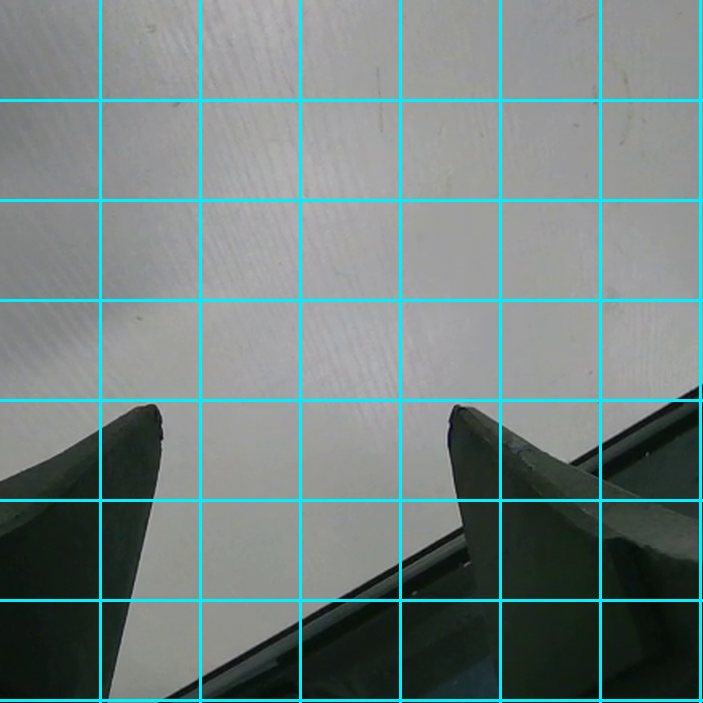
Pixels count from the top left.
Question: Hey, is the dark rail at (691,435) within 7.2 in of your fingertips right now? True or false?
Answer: False.

